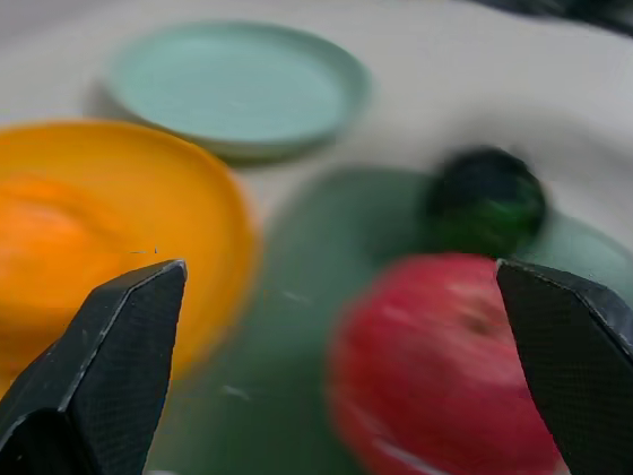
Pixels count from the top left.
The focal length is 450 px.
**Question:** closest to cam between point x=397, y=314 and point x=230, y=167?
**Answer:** point x=397, y=314

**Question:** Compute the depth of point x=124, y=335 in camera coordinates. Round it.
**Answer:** about 7 cm

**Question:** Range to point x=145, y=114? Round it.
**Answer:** about 30 cm

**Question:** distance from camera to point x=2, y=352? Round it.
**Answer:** about 16 cm

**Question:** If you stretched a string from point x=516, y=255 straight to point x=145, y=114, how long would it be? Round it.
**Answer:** about 25 cm

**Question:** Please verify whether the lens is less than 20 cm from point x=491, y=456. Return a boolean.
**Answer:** true

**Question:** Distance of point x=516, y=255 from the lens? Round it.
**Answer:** about 21 cm

